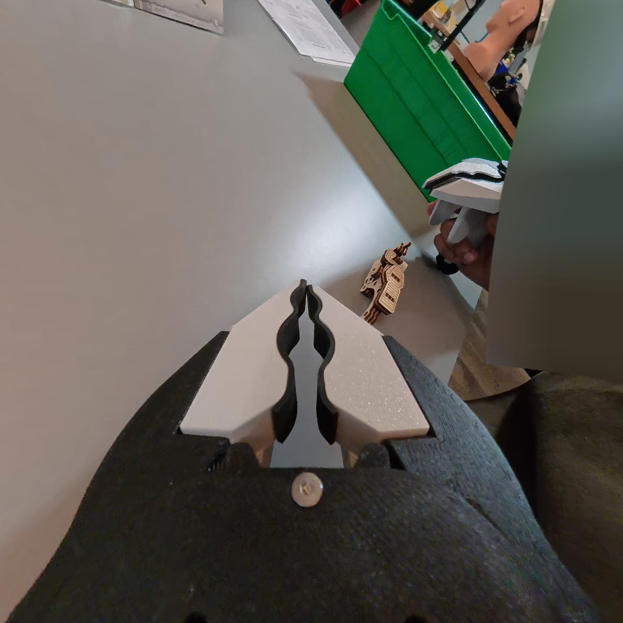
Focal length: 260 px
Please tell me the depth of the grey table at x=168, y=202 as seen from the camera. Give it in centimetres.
16 centimetres or so.
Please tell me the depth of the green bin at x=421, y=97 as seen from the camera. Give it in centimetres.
36 centimetres or so.
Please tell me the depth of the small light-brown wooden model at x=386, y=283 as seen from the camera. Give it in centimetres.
20 centimetres or so.
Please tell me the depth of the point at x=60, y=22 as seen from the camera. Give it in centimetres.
17 centimetres or so.
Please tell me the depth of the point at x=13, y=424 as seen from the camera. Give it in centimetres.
9 centimetres or so.
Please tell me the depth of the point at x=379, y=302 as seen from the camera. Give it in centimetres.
19 centimetres or so.
